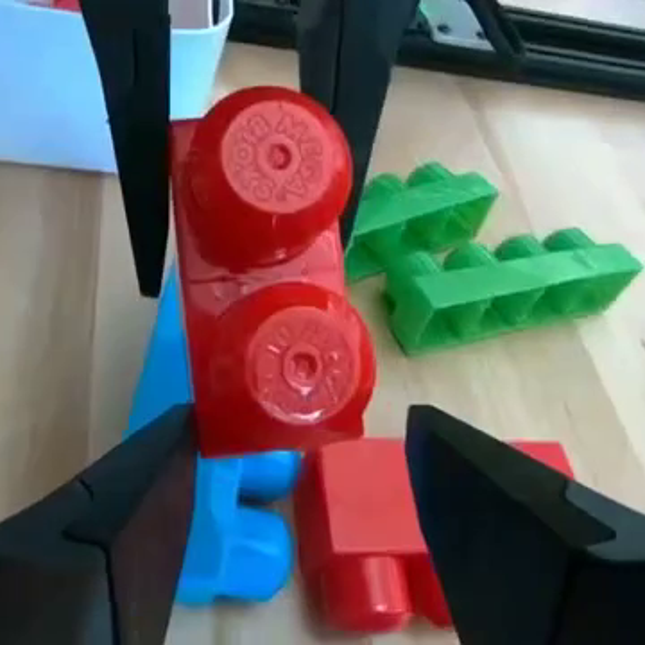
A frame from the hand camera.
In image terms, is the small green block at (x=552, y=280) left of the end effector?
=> no
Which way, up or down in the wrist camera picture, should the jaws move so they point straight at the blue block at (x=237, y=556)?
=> down
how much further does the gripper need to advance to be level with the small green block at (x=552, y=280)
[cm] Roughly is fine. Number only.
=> 15
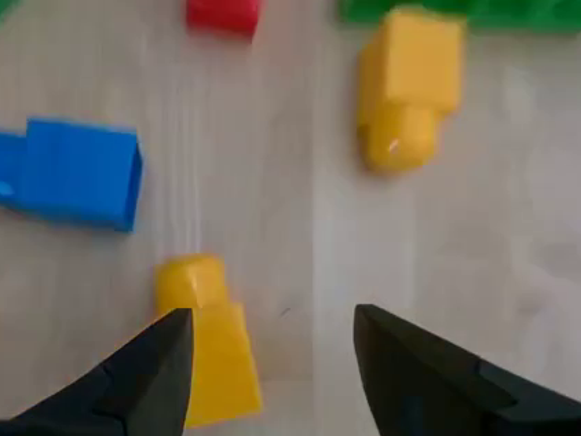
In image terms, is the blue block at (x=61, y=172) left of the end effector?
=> yes
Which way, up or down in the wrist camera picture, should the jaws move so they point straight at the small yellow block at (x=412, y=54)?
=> up
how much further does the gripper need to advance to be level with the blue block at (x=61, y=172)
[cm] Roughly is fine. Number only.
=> 5
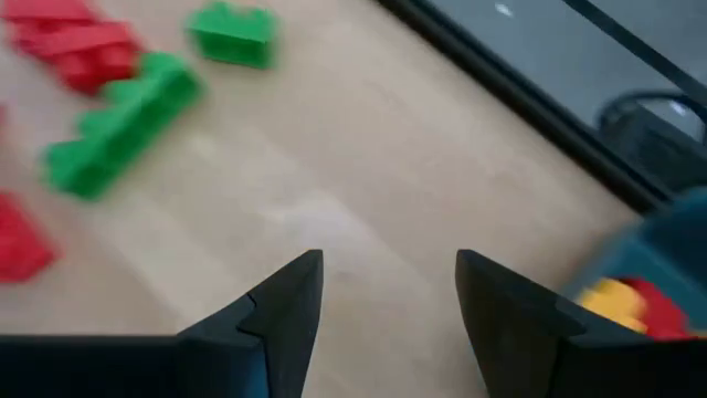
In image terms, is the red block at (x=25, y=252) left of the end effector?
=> yes
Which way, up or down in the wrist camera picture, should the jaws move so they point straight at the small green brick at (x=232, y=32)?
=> up
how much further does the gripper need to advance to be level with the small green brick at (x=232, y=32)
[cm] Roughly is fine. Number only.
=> 20
